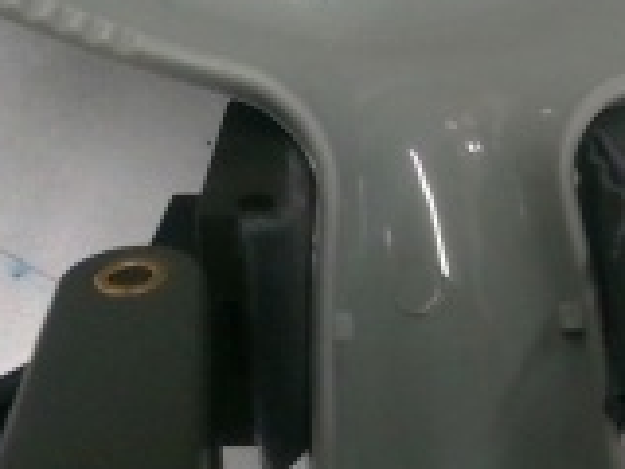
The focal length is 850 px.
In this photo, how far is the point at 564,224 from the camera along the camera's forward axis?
3.63 inches

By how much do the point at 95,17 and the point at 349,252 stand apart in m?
0.04

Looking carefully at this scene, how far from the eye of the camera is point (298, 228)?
0.08 m

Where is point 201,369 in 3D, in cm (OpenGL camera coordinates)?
(-0.9, -1.1, -6.8)

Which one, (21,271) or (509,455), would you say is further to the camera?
(21,271)

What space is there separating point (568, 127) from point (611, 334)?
0.02 meters

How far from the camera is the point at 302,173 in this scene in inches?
3.57

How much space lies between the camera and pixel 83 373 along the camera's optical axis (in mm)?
67

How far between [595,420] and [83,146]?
3.28 inches

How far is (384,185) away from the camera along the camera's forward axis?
0.10 metres

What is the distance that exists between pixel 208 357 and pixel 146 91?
7.1cm

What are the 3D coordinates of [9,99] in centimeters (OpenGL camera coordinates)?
(-4.4, 2.0, -12.8)

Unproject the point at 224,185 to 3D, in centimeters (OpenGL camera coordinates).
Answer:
(-0.9, 0.5, -8.5)

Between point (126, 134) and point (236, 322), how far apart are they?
5.6 centimetres

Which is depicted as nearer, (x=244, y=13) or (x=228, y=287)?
(x=228, y=287)

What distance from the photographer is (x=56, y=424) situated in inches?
2.46

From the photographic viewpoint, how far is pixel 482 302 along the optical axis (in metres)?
0.09

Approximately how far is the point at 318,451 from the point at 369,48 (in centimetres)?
5.4

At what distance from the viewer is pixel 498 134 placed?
0.10 meters

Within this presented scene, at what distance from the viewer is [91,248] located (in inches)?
5.03
